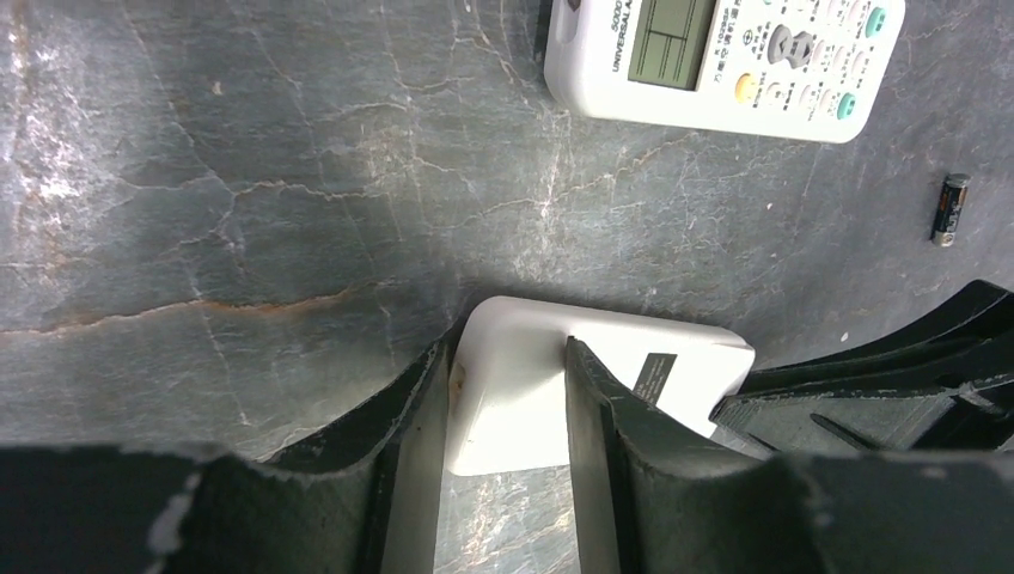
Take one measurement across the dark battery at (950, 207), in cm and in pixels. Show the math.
Physical size ≈ 4.2 cm
Edges: (940, 246), (959, 174)
Size in pixels = √((959 - 940)² + (246 - 174)²) = 74 px
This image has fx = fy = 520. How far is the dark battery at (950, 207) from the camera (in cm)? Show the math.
Distance from the camera = focal length · physical size / size in pixels = 520 · 4.2 / 74 = 29.5 cm
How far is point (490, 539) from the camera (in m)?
0.20
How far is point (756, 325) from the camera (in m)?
0.24
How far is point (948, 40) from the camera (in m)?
0.23
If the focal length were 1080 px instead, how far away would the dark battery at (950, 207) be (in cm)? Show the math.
Distance from the camera = focal length · physical size / size in pixels = 1080 · 4.2 / 74 = 61.3 cm
